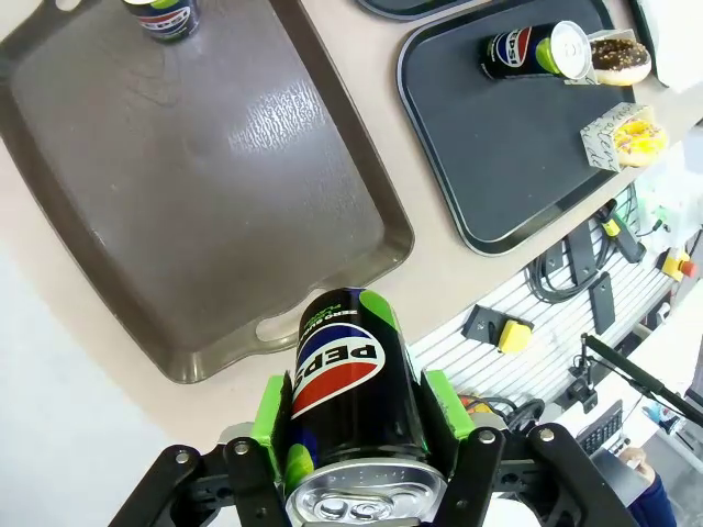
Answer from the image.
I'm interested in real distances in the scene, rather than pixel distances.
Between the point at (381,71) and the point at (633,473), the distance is 107.3 cm.
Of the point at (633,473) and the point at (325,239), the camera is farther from the point at (633,473).
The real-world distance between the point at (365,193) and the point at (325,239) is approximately 5.9 cm.
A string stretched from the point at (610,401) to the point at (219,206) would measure 104.3 cm.
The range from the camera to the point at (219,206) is 34.0 cm.
